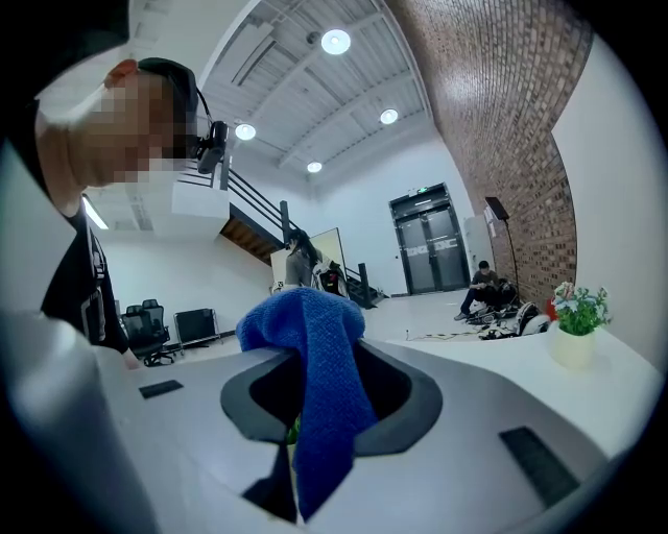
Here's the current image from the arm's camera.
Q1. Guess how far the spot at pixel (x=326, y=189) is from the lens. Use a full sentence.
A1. The spot at pixel (x=326, y=189) has a depth from the camera of 6.36m.

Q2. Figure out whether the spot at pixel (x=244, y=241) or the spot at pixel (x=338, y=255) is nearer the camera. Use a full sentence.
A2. For the spot at pixel (x=338, y=255) versus the spot at pixel (x=244, y=241), closer to the camera is the spot at pixel (x=338, y=255).

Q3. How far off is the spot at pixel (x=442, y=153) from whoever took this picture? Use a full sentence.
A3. The spot at pixel (x=442, y=153) sits 3.78m from the camera.

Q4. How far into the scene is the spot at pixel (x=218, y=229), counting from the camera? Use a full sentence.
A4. The spot at pixel (x=218, y=229) lies at roughly 3.03m from the camera.

